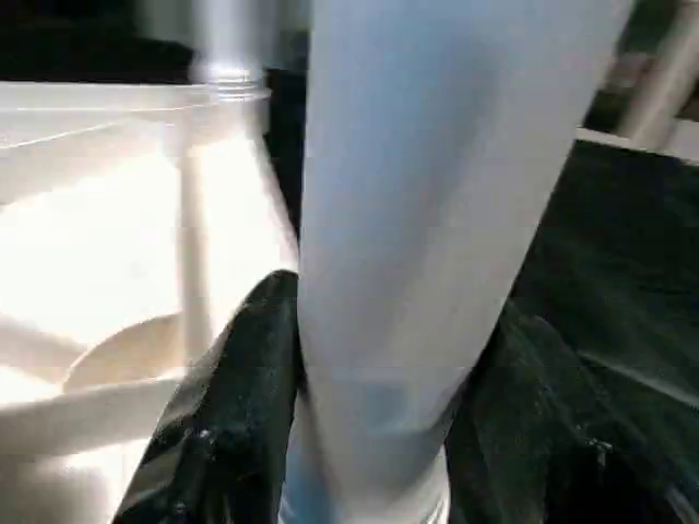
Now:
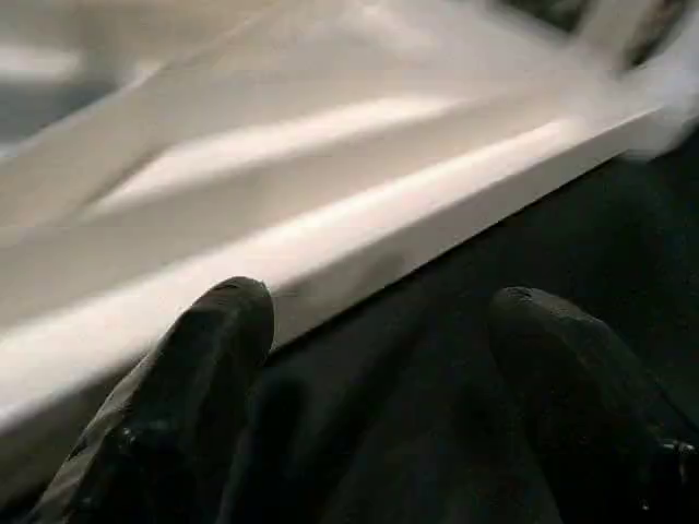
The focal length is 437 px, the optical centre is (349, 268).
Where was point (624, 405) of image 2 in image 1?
on the gripper
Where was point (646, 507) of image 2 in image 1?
on the gripper
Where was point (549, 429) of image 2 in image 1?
on the gripper
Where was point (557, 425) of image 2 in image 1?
on the gripper
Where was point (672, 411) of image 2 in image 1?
on the gripper
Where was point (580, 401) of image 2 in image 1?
on the gripper
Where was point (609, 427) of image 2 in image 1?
on the gripper
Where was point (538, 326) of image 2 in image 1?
on the gripper
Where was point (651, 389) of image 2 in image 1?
on the gripper
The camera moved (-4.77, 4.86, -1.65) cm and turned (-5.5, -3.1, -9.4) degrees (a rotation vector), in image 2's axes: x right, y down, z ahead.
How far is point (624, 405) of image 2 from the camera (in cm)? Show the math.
In image 1: it moves with the camera, so can't triangulate
Depth by eye ≈ 6.2 cm
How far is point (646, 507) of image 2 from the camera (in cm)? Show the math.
In image 1: it moves with the camera, so can't triangulate
Depth by eye ≈ 5.5 cm
